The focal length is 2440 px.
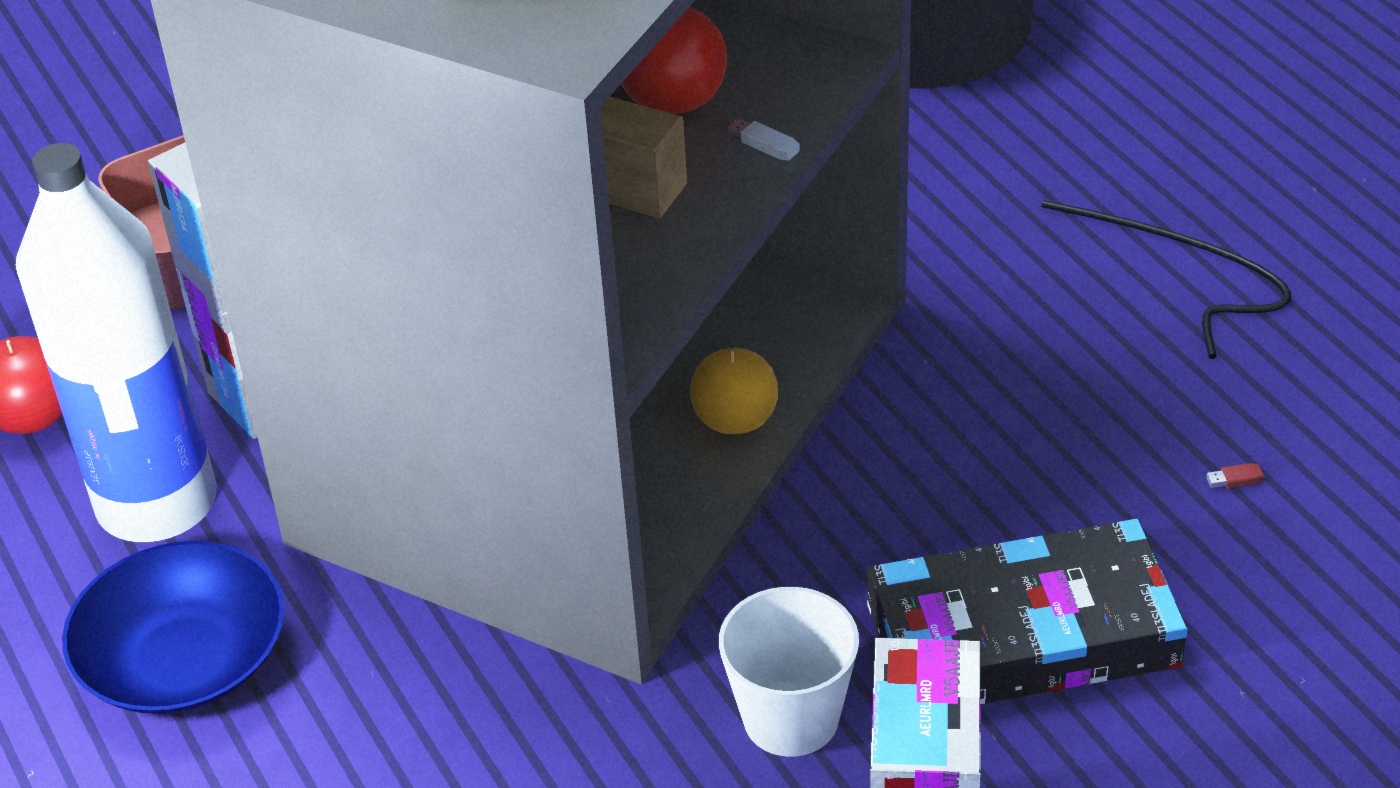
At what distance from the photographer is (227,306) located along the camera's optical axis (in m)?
1.56

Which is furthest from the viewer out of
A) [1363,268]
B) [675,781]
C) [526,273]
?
[1363,268]

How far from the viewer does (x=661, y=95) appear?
63.14 inches

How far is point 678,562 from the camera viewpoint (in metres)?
1.67

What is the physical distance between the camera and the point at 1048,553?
1622mm

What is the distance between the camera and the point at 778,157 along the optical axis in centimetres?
160.0

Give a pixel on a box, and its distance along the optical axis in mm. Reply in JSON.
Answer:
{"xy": [1039, 608], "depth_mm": 1588}

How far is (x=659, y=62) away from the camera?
5.225 ft

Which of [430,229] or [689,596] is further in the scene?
[689,596]

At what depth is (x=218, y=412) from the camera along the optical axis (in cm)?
181.3

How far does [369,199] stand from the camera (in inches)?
55.67

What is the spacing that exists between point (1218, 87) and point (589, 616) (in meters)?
0.79

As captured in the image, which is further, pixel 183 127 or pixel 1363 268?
pixel 1363 268

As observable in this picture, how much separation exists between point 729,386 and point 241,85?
0.45m

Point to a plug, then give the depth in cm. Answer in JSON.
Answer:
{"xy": [765, 139], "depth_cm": 160.2}

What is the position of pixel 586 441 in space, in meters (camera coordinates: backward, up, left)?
(-1.464, -0.029, 0.068)

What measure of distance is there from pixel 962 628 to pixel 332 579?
439 millimetres

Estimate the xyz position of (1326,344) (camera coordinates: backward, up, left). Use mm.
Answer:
(-1811, 37, -465)

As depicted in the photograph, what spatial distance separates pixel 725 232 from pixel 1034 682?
353 millimetres
